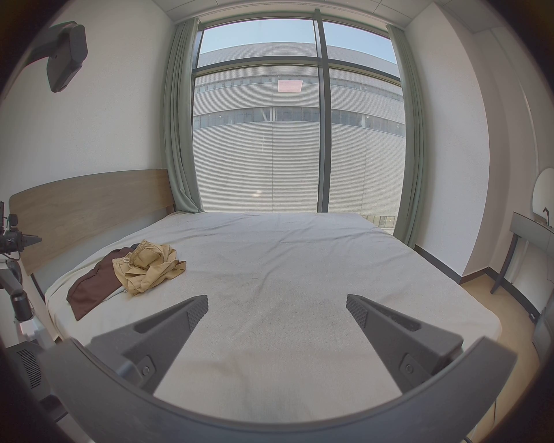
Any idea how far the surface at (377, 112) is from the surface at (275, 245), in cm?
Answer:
167.3 centimetres
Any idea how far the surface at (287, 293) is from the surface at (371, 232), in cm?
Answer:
80.6 centimetres
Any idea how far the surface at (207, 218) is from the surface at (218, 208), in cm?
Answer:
37.4 centimetres
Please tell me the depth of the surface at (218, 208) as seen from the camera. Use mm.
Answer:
1584 millimetres
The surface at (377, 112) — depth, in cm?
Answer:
114.5 centimetres
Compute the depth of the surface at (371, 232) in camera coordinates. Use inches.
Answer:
36.7 inches
